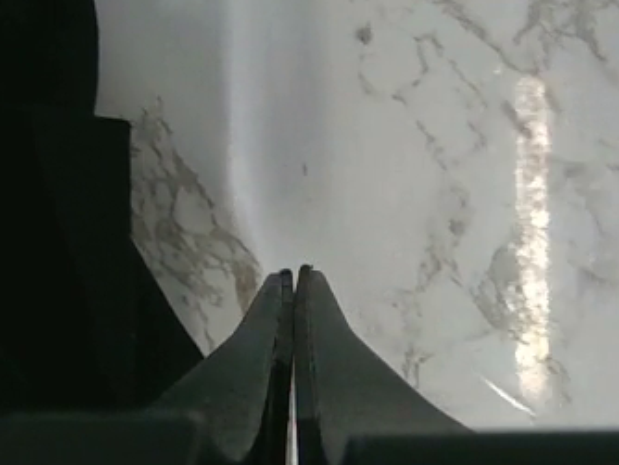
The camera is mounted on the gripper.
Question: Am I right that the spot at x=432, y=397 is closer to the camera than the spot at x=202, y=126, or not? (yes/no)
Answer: no

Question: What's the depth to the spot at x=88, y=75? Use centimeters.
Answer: about 16 cm

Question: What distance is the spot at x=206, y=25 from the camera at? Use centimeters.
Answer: about 15 cm

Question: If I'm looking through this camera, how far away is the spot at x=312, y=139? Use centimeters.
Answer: about 16 cm

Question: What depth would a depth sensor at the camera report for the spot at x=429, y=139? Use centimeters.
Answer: about 16 cm

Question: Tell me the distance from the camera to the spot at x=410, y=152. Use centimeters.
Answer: about 16 cm

